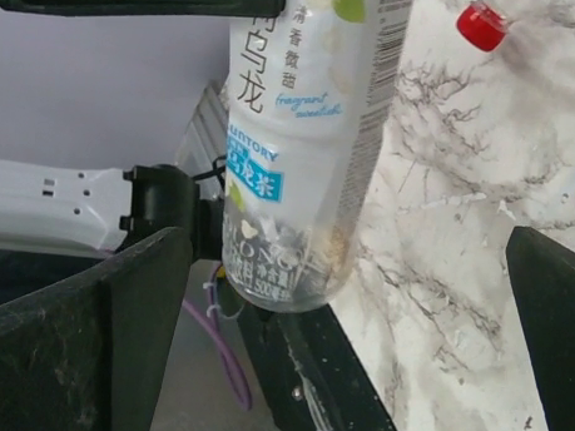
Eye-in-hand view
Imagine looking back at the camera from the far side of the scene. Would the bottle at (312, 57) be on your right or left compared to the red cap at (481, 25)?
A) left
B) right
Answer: B
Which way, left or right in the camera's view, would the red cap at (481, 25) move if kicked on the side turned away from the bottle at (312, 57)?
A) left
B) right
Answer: A
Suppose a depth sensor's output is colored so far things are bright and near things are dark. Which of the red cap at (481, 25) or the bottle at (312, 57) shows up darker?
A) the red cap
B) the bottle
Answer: B
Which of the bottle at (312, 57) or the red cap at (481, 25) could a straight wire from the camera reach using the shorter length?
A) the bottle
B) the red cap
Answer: A
